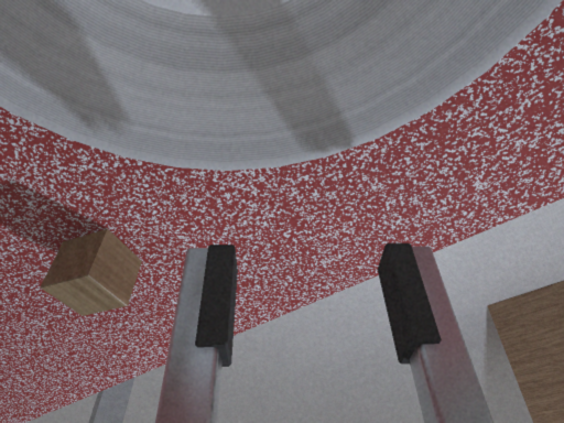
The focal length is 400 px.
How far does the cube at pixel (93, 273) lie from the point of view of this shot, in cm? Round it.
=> 15 cm
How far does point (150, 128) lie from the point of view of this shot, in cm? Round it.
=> 11 cm
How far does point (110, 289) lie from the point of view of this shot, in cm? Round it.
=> 16 cm
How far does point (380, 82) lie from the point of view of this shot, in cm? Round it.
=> 10 cm
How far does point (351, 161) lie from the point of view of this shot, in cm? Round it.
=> 14 cm
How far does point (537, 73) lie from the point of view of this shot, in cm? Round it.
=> 12 cm
